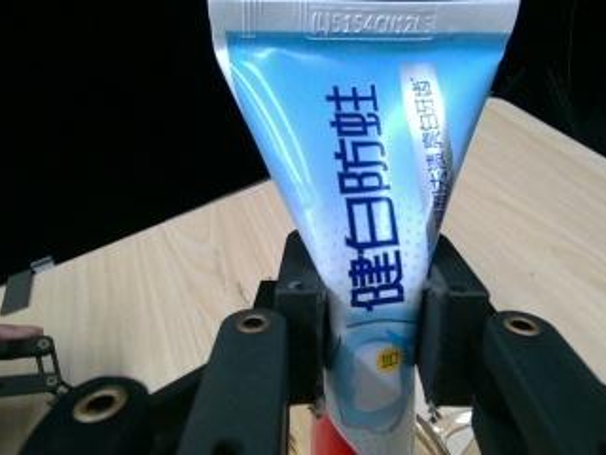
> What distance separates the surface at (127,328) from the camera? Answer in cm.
Approximately 32.2 centimeters
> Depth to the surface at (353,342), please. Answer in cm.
Approximately 8.1 centimeters
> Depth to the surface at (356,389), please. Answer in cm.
Approximately 8.3 centimeters
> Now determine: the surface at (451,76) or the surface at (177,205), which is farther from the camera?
The surface at (177,205)
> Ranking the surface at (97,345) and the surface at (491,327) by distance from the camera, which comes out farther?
The surface at (97,345)
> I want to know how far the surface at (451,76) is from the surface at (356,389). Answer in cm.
Approximately 6.6 centimeters
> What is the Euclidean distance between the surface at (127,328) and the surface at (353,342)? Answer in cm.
Approximately 28.6 centimeters
